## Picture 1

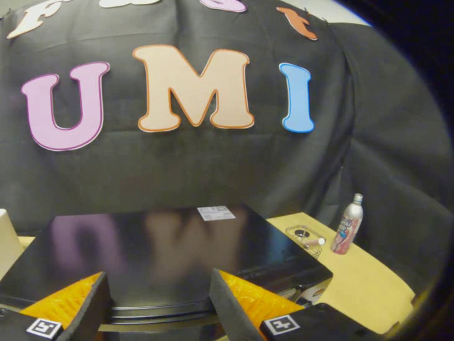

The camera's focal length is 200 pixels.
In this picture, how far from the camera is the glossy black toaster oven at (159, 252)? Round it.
7 inches.
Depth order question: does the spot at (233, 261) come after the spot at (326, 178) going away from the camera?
No.
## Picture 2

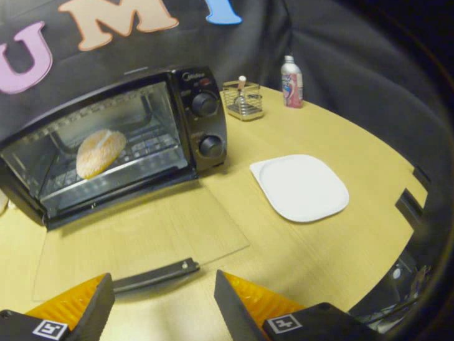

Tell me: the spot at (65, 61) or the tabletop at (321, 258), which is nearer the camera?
The tabletop at (321, 258).
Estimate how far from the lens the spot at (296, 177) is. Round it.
13 inches.
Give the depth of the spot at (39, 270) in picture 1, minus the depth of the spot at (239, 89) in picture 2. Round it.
-14 inches.
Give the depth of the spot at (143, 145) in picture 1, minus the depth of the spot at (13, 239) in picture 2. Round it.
13 inches.
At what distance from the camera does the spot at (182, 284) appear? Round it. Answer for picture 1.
6 inches.
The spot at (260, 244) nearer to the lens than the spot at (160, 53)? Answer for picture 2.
Yes.
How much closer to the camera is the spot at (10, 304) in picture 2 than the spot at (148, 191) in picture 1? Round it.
18 inches.
